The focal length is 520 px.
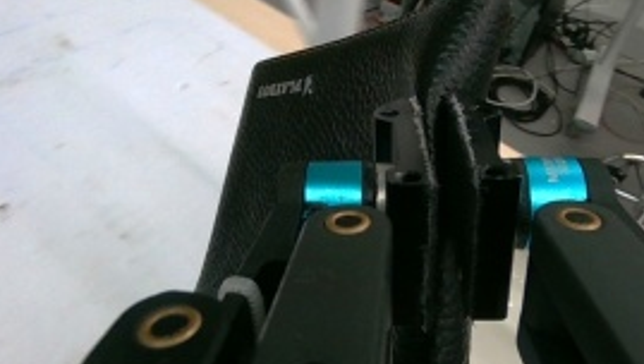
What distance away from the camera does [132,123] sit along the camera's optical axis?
40.0cm

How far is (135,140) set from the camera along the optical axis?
38.9 centimetres

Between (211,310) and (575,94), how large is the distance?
1816mm

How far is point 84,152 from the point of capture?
376mm

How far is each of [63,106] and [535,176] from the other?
393 millimetres

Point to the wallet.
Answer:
(362, 135)

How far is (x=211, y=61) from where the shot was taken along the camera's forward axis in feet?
1.515

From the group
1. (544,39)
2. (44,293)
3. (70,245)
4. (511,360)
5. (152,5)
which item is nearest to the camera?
(511,360)

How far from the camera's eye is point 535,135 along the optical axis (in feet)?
4.829

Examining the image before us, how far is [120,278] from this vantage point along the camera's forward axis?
12.28 inches

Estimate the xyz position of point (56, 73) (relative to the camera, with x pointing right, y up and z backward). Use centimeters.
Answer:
(-20.4, 8.5, -43.1)

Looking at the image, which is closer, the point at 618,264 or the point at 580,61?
the point at 618,264

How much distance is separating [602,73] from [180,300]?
186.1 centimetres

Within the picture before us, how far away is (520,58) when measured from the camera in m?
1.654

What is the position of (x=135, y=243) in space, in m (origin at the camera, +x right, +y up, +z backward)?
(-0.110, -0.036, -0.329)

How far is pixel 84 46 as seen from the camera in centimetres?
45.7

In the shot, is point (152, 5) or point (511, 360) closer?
point (511, 360)

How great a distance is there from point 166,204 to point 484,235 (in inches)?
11.59
